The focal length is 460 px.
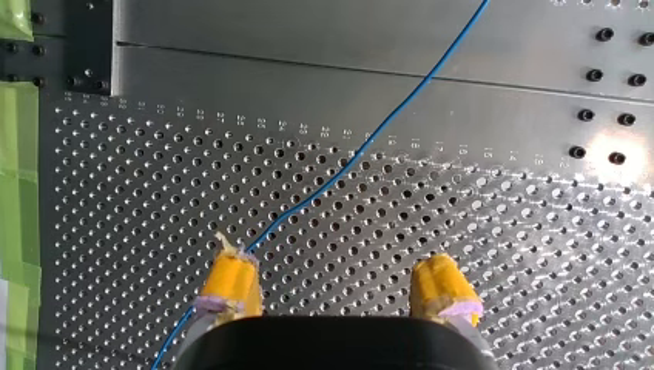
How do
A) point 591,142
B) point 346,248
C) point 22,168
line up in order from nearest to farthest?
point 591,142 → point 346,248 → point 22,168

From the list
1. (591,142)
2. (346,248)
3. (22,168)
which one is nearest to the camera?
(591,142)

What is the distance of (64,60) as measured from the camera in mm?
448

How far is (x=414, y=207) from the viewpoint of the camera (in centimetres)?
40.8

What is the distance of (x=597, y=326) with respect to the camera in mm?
395

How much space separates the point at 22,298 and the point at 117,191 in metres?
0.18

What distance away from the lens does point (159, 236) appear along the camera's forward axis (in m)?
0.46

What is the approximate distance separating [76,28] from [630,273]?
1.753ft

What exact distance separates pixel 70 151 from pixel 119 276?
0.14 meters

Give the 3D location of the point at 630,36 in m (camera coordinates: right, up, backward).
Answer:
(0.227, 0.122, -0.350)

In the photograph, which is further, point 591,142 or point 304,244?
point 304,244

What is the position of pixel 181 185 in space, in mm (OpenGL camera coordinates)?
(-143, 12, -449)

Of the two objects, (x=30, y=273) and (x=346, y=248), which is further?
(x=30, y=273)

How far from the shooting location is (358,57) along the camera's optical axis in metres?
0.39

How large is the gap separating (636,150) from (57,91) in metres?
0.52

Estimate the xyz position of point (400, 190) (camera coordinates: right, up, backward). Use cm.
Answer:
(6.3, 0.7, -40.7)

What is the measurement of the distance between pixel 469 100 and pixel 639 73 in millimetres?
125

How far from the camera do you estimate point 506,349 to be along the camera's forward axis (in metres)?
0.41

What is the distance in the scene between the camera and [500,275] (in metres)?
0.40

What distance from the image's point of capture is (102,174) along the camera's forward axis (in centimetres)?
46.3

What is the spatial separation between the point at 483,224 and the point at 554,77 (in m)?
0.13

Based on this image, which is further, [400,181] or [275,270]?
[275,270]

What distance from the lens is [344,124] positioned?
1.333ft
